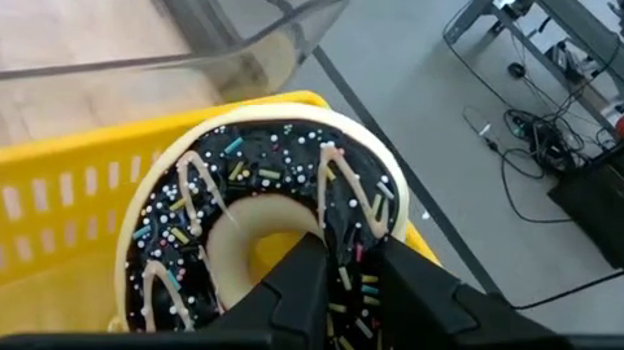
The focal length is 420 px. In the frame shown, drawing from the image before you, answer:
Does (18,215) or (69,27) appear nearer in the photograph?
(18,215)

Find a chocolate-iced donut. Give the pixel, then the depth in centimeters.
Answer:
[264, 219], 10.2 centimeters

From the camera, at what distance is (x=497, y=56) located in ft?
8.43

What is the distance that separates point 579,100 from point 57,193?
265.7 cm

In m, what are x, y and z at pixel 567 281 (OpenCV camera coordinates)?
(1.008, 0.422, 1.666)

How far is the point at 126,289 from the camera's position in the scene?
100mm

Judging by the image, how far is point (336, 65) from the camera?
178.3 centimetres

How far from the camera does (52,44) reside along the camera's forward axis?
0.20m

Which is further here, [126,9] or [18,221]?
[126,9]

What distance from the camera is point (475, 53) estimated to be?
2445 mm

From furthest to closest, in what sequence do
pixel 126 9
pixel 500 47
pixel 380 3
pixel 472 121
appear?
pixel 500 47, pixel 380 3, pixel 472 121, pixel 126 9

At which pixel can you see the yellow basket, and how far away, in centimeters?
[4,224], 11.5 centimeters

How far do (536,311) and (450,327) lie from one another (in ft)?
5.56

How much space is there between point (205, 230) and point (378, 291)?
0.04m

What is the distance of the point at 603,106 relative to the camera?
229.0cm

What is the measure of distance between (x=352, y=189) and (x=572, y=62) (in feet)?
8.78

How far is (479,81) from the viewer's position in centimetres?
228.3

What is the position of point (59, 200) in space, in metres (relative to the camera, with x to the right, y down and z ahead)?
(-0.074, 0.007, 0.120)

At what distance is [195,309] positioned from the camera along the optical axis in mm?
98
